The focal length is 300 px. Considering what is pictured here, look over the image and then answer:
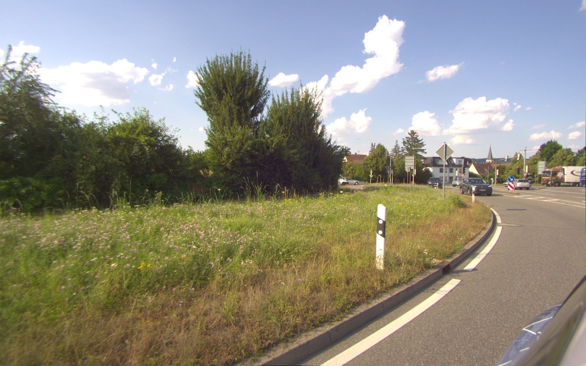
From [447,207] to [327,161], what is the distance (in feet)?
42.8

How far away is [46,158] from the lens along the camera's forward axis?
11.5m

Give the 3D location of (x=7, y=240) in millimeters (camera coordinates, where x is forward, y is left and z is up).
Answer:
(4221, 3924, -819)

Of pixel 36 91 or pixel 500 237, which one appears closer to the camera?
pixel 500 237

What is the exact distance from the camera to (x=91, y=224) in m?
5.32

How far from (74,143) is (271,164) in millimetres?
9677

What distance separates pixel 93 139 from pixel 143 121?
2263 mm

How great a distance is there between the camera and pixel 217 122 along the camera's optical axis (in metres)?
20.1

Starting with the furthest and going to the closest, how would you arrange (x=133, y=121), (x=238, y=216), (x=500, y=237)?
1. (x=133, y=121)
2. (x=500, y=237)
3. (x=238, y=216)

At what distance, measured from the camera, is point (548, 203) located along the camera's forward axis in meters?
18.3

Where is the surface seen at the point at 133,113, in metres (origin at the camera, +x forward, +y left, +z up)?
(13.67, 7.02, 2.85)

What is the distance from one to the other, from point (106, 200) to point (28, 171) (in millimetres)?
2828

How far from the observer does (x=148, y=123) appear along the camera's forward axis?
14321 mm

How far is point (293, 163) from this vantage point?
20247 mm

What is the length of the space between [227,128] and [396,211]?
1165 cm

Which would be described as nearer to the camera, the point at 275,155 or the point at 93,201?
the point at 93,201

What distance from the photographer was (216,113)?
18935 mm

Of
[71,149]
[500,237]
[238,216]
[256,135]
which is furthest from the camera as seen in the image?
[256,135]

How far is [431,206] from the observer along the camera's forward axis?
33.7 ft

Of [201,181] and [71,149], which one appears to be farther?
[201,181]

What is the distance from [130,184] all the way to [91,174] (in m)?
2.56

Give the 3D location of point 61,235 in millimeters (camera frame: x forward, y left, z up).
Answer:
(4292, 3221, -767)

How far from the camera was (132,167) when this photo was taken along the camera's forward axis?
12748 mm
